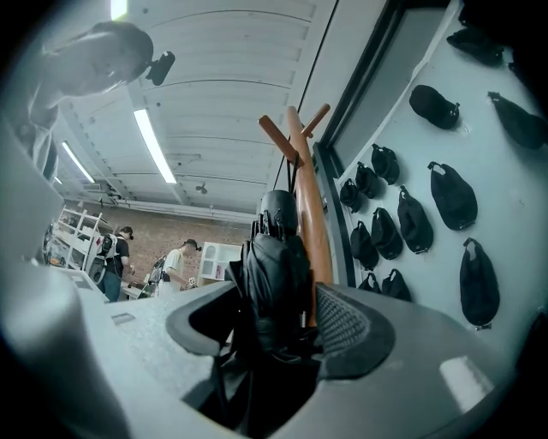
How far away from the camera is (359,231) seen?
0.651m

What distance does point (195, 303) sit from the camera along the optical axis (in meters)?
0.064

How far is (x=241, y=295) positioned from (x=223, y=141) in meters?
1.959

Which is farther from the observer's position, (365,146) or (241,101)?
(241,101)

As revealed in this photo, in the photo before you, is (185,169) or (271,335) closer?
(271,335)

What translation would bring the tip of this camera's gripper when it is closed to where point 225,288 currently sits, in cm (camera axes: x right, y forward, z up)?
(-3.0, -1.6, 0.0)

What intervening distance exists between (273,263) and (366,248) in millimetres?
693

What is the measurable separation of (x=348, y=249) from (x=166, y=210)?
3.322 meters

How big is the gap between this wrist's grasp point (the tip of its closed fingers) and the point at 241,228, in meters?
2.882

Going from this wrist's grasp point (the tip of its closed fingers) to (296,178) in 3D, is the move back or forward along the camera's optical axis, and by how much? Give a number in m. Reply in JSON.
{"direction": "forward", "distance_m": 0.074}

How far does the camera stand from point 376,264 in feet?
1.825

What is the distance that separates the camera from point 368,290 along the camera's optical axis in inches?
20.33

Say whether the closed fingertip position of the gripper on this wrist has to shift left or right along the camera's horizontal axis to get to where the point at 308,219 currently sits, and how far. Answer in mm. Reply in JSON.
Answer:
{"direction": "right", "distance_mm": 47}

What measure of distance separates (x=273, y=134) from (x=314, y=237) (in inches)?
5.91

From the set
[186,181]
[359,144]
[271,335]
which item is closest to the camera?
[271,335]

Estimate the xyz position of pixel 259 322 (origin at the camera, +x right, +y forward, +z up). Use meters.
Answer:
(-0.012, 0.088, -0.082)

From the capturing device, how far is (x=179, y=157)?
5.598 ft

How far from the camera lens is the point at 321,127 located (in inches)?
43.47

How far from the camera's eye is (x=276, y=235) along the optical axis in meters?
0.112

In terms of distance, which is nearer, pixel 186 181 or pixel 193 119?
pixel 193 119

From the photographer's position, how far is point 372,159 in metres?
0.573

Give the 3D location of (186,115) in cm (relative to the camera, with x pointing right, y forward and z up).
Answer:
(-107.4, 115.8, 128.5)

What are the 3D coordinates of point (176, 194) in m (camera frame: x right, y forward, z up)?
(-1.967, 2.261, 0.522)

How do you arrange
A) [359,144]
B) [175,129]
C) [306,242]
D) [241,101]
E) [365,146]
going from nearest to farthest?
[306,242], [365,146], [359,144], [241,101], [175,129]

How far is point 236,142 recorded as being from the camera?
1584 mm

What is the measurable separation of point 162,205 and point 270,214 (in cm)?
338.7

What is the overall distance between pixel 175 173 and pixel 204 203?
1.010m
